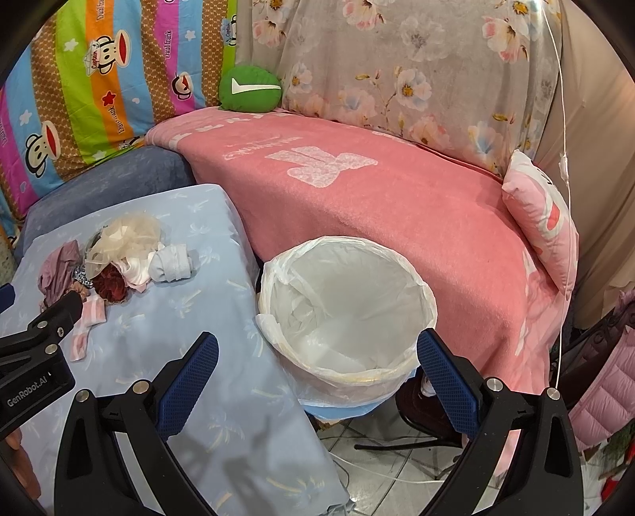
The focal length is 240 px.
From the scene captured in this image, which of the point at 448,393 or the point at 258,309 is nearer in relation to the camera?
the point at 448,393

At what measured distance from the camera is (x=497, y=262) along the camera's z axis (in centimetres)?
38.2

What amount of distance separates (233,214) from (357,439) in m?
0.91

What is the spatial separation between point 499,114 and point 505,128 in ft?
0.18

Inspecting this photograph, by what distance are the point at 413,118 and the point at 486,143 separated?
303 mm

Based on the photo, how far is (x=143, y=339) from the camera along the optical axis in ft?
0.80

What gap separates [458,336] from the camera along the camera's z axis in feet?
1.21

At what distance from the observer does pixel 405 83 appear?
2.321 feet

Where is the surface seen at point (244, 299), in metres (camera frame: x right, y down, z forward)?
(-0.099, 0.043, 0.314)

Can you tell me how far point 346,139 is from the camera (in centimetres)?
76.4

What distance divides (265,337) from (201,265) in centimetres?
16.5

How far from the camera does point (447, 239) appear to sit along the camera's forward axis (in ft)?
1.34

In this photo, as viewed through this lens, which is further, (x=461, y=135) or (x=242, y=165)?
(x=461, y=135)

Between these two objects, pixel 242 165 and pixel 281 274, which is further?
pixel 242 165

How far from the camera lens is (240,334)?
27.5 cm

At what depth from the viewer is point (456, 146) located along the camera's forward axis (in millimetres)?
749

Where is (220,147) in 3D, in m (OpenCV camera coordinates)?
(-0.289, -0.351, 0.621)

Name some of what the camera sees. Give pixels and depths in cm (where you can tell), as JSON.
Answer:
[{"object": "pink pillow", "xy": [544, 222]}, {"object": "white-lined bin", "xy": [345, 305], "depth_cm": 49.6}]
